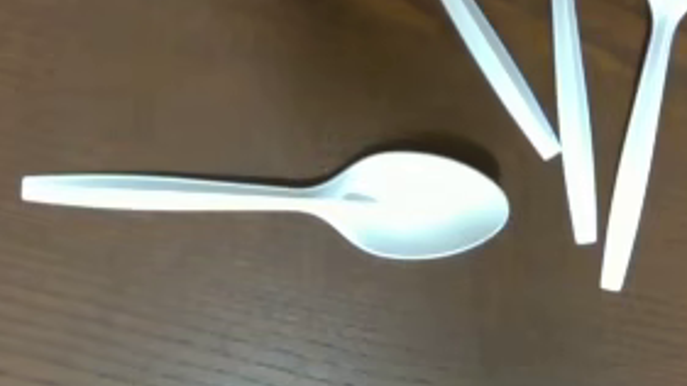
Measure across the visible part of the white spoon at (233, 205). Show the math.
Physical span ~ 15.1 cm
Edge pixels: (74, 205), (507, 205)
Span in pixels = 507 - 74 = 433 px
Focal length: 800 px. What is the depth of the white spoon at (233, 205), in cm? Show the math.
Depth = focal length * physical span / span in pixels = 800 * 15.1 / 433 = 27.9 cm
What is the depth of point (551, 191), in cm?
29.5
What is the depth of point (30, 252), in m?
0.275
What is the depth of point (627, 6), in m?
0.299
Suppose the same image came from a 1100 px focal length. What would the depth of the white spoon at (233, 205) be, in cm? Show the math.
Depth = focal length * physical span / span in pixels = 1100 * 15.1 / 433 = 38.4 cm
